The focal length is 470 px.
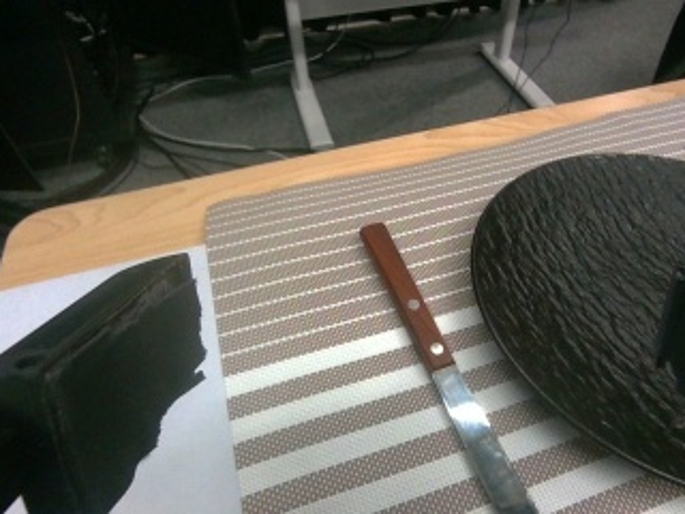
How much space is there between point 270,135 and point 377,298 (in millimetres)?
1410

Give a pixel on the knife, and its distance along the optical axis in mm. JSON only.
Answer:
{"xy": [472, 422], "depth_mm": 199}

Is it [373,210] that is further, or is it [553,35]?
[553,35]

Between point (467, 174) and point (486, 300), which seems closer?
point (486, 300)

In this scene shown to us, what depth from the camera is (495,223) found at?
0.255 metres

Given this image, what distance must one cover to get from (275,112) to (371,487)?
63.85 inches

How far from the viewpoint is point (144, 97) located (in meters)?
1.799

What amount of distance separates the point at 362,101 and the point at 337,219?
1.474 metres

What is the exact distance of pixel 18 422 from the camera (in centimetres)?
6.0

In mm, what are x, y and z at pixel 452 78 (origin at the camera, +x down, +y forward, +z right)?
(-684, 1744, 423)

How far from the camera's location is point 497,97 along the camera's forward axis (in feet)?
5.349

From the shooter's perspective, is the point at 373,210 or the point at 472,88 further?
the point at 472,88

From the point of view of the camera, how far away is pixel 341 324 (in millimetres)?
245

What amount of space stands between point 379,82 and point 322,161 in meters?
1.509

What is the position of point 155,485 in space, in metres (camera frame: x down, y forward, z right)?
(0.095, 0.199, -0.077)

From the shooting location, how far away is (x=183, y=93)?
180.7 cm

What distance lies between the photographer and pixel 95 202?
36.4 cm

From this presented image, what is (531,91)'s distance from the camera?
1584 millimetres

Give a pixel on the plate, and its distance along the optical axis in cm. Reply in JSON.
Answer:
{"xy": [591, 279], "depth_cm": 23.6}
